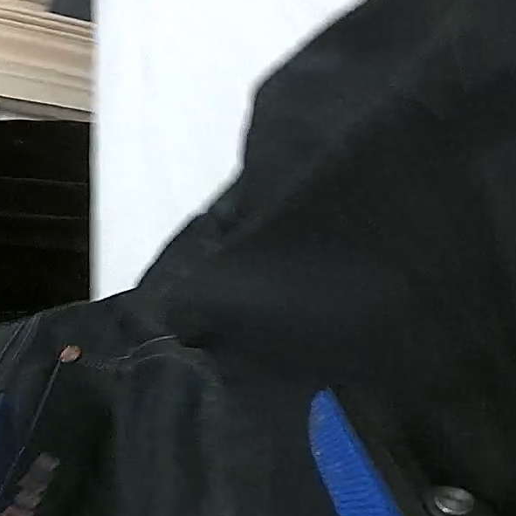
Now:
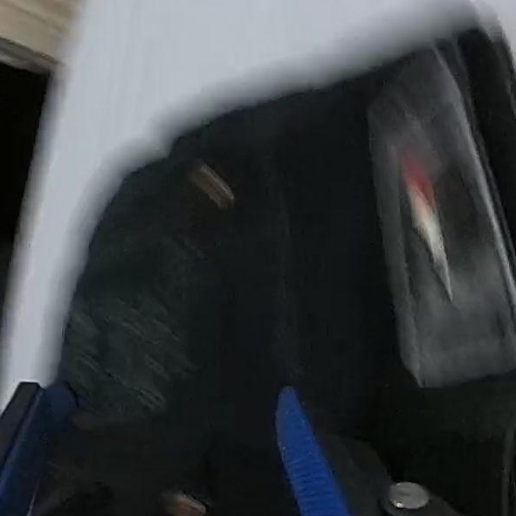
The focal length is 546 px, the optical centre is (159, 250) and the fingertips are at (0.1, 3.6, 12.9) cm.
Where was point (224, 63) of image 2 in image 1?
[264, 48]
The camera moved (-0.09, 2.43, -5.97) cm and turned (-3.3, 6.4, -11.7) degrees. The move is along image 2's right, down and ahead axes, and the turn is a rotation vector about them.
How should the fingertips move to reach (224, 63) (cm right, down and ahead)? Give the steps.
Match in image 1: (264, 48)
Lens distortion: too large to triangulate
Depth by eye ≈ 33.2 cm
Right of the camera ≈ 4.2 cm
Down from the camera ≈ -12.0 cm
From the fingertips = (right, down, depth) - fingertips = (4.2, -12.0, 33.2) - (0.1, 3.6, 12.9) = (4.1, -15.6, 20.3) cm
Between the fingers? no
